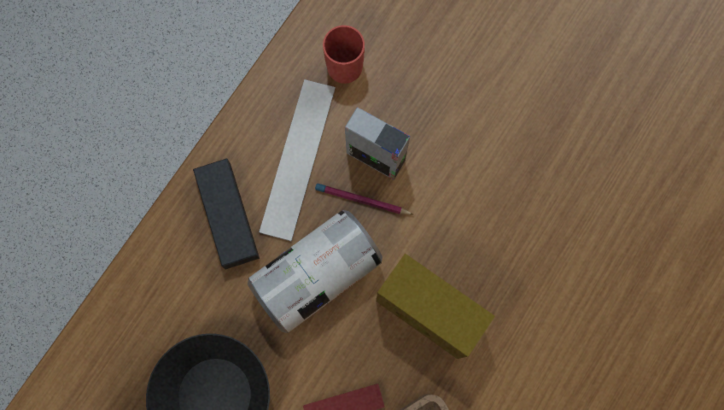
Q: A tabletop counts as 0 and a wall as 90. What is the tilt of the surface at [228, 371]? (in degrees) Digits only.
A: 0
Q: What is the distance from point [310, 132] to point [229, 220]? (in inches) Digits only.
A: 5.1
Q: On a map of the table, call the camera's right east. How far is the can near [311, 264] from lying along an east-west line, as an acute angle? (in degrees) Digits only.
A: 37
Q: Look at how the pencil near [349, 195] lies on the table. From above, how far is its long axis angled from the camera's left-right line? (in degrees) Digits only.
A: 16
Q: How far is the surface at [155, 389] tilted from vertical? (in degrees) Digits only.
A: 31
